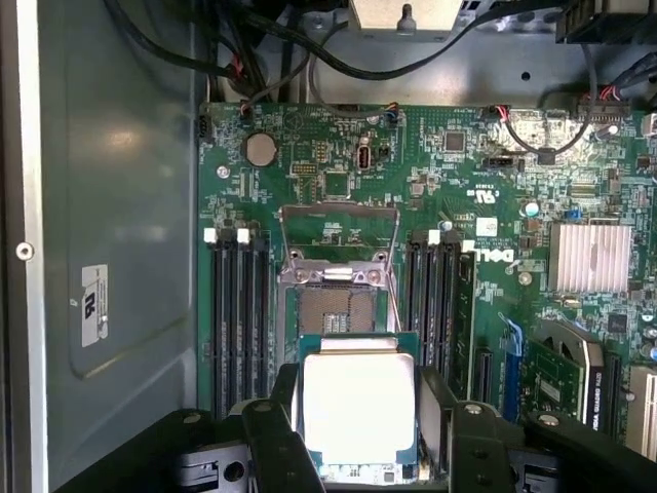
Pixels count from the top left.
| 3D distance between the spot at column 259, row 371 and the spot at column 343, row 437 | 14.1cm |
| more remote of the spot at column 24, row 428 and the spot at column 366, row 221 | the spot at column 366, row 221 |
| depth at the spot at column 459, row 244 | 24.5cm |
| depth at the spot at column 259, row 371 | 26.7cm |
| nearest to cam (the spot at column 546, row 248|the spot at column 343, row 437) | the spot at column 343, row 437 |
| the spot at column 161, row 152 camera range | 21.2cm |
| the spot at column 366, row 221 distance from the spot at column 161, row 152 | 12.7cm |
